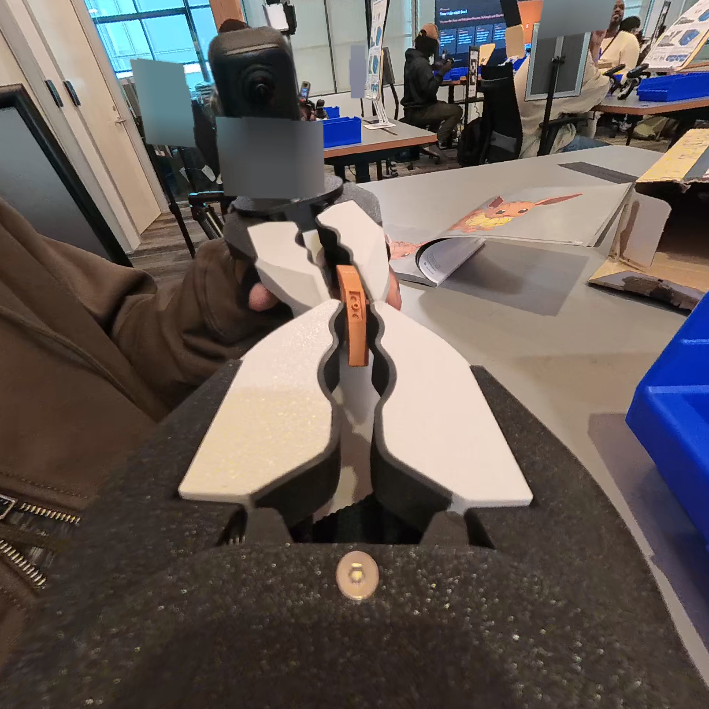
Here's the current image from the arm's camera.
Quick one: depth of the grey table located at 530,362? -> 26.2 cm
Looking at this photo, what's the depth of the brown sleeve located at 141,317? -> 33.8 cm
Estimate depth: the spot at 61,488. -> 20.9 cm
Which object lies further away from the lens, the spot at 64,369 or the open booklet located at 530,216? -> the open booklet located at 530,216
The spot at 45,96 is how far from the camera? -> 223.0 cm
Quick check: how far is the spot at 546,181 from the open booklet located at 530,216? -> 37.7 cm
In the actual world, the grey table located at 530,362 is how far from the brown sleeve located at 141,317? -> 34.4 cm
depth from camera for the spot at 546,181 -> 58.3 cm
